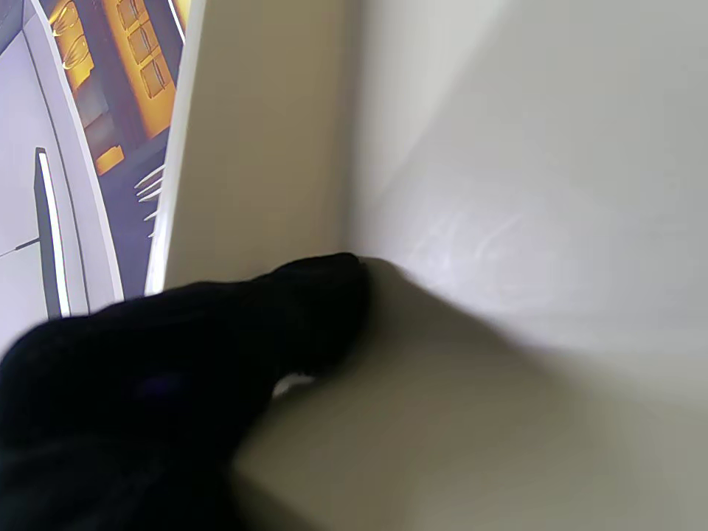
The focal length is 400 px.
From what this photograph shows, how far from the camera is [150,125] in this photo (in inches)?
19.19

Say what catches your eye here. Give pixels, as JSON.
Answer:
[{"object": "tray wall", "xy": [538, 185]}]

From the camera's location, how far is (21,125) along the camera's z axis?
1.790ft

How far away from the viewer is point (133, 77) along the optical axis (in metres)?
0.497

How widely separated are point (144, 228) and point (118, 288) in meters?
0.088

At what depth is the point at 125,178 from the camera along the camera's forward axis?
497 mm

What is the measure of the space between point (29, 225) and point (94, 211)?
0.133 metres

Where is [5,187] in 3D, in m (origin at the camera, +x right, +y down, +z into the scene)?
(-0.546, -0.124, 0.558)

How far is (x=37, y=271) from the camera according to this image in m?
0.528

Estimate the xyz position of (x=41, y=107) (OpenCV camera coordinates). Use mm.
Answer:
(-460, -235, 535)

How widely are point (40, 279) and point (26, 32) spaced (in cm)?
36.4

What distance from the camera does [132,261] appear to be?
0.483 meters

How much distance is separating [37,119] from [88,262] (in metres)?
0.242

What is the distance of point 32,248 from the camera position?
535 mm

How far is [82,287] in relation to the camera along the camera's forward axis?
504mm
